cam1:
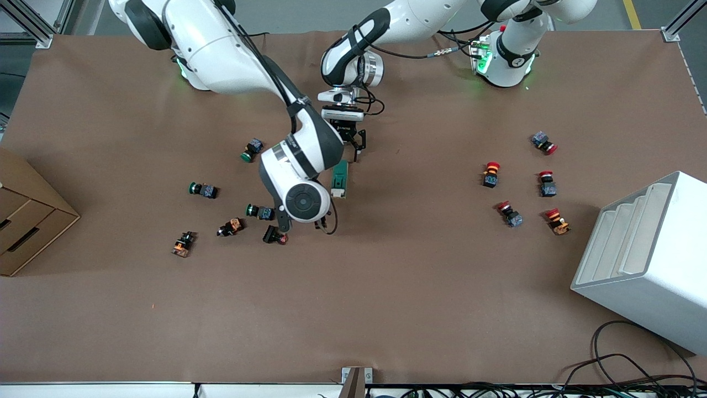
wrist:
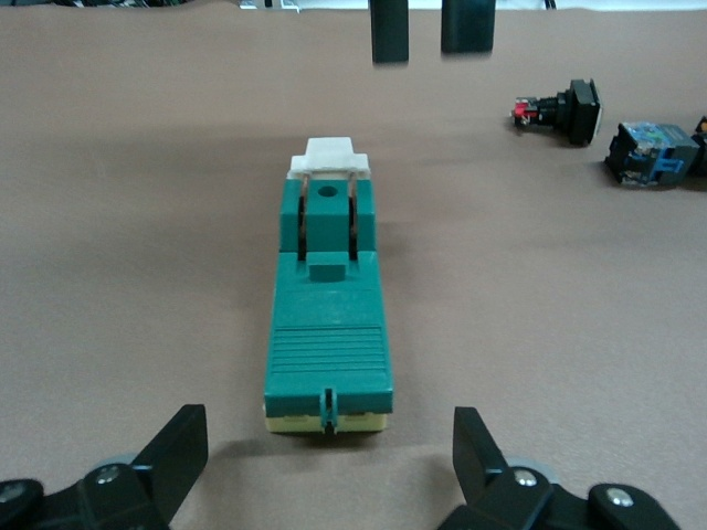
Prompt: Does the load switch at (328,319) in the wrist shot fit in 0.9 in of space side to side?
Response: no

